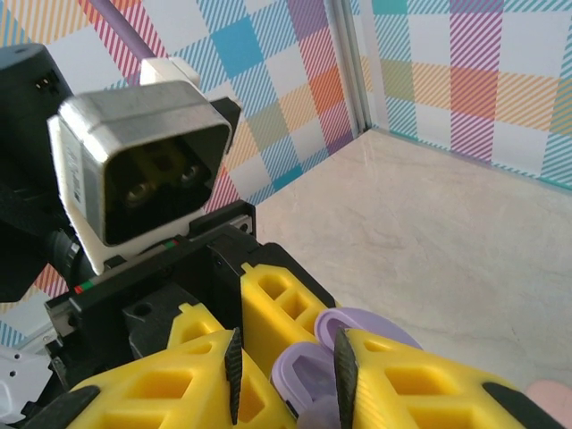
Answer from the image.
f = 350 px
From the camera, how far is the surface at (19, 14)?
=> It's roughly 49.8 centimetres from the lens.
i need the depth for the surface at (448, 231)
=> The camera is 56.6 centimetres from the surface at (448, 231).
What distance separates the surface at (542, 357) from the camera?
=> It's 39.4 centimetres away.
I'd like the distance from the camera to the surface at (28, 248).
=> Somewhere near 19.2 centimetres.
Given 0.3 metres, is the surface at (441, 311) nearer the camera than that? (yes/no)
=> no
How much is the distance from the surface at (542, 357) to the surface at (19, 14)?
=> roughly 81.2 centimetres
